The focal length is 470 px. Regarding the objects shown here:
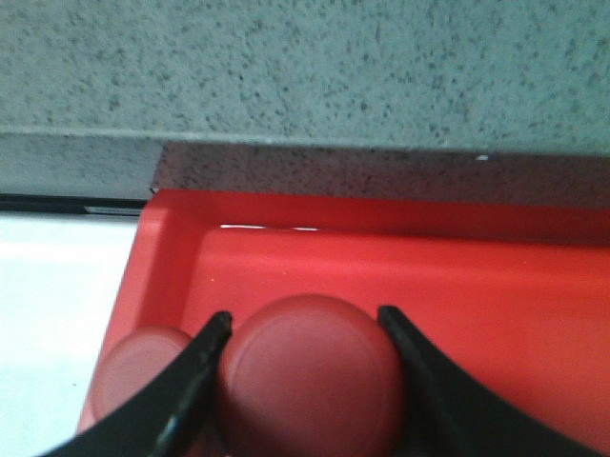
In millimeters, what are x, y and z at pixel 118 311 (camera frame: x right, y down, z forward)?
(-84, 43, 216)

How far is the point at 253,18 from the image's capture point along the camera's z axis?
20.9cm

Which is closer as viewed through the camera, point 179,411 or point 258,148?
point 179,411

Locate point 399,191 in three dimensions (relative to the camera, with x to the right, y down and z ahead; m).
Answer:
(0.042, -0.011, 0.200)

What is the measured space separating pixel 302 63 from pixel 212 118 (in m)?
0.045

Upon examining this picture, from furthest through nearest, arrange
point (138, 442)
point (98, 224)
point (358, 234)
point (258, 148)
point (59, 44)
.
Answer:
point (98, 224)
point (358, 234)
point (59, 44)
point (258, 148)
point (138, 442)

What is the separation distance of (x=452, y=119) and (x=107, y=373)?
150mm

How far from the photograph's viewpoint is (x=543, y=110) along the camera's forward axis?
0.568 feet

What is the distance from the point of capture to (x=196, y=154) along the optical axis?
0.621ft

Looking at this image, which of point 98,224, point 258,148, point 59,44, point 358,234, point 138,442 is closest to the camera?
point 138,442

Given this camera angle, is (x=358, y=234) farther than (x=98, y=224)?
No

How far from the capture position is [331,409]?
0.276 ft

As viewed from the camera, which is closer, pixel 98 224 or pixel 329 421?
pixel 329 421

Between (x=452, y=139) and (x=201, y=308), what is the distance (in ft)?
0.491

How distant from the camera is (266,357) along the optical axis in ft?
0.293

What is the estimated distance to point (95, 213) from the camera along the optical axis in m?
0.282

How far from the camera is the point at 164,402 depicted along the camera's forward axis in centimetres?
7.5

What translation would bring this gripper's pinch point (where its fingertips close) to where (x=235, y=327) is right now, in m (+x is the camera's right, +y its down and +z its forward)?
(-0.036, 0.023, 0.121)

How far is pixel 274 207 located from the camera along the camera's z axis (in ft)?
0.777

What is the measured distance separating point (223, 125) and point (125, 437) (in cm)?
13.4

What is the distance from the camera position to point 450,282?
0.239 metres

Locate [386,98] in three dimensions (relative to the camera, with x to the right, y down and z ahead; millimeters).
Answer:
(33, -46, 182)

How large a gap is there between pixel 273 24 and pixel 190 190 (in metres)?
0.087

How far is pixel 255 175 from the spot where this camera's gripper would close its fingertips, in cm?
9.9

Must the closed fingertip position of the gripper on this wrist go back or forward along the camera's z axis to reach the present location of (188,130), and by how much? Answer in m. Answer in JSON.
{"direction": "forward", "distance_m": 0.065}

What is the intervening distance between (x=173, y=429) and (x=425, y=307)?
186 mm

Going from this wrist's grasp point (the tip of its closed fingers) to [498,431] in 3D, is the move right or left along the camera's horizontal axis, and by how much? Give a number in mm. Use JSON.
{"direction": "right", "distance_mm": 24}
